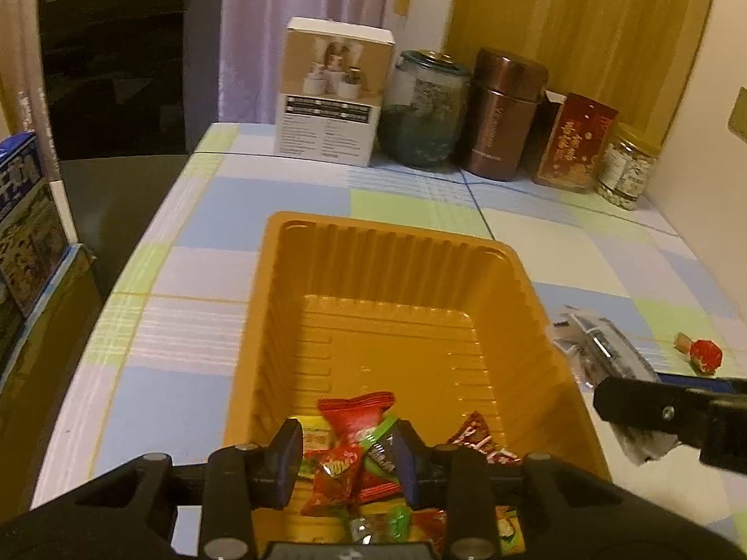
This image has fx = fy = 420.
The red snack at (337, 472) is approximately 2.4 centimetres in width.
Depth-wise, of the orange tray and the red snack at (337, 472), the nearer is the red snack.
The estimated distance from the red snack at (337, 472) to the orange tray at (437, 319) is 18.1 centimetres.
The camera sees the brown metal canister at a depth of 49.2 centimetres.
